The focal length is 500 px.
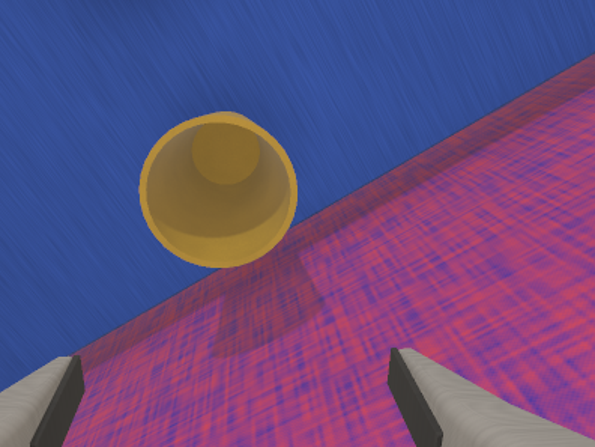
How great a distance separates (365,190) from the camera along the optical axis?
37.9 centimetres

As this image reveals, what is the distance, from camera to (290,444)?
19.3 cm

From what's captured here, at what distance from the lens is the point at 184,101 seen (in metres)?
0.293

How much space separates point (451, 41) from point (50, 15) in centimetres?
22.9

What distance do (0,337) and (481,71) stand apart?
1.183ft

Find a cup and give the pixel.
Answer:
(218, 190)

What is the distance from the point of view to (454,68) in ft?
0.999

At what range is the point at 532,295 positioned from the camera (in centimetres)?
19.9

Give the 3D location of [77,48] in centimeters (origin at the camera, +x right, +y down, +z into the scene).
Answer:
(-12.7, -10.1, 27.6)

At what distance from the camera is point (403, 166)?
381 millimetres

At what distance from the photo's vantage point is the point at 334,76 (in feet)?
0.978

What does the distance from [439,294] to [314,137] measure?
128 millimetres

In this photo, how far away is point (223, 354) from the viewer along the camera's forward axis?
279 mm

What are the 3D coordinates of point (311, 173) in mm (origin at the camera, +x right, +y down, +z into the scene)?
(8, -31, 316)
